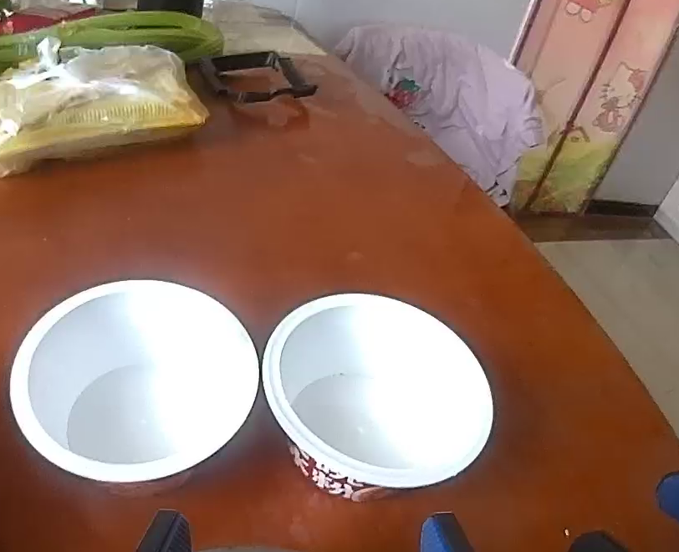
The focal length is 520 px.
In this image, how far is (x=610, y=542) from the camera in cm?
11.9

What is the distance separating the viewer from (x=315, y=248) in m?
0.383

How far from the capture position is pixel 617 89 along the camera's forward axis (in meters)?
1.858

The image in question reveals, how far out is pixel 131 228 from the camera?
35.7 cm

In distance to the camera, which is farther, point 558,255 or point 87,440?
point 558,255

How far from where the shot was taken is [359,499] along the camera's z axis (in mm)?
231

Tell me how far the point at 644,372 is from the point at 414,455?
70.34 inches

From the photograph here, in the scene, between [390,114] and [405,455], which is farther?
[390,114]

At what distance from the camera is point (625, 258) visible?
2280 millimetres

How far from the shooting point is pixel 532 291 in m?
0.411

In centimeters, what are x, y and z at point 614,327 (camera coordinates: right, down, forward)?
(106.2, 15.0, 179.7)

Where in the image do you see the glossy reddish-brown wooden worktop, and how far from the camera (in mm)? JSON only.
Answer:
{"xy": [187, 218], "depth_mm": 378}

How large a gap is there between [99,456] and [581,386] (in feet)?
1.038

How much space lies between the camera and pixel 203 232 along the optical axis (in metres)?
0.370

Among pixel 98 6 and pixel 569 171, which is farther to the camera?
pixel 569 171

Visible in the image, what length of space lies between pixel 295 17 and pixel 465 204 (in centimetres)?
94.7

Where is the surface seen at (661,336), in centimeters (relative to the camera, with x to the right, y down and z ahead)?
(135.7, 18.3, 187.2)

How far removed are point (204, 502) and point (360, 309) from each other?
12.4 centimetres
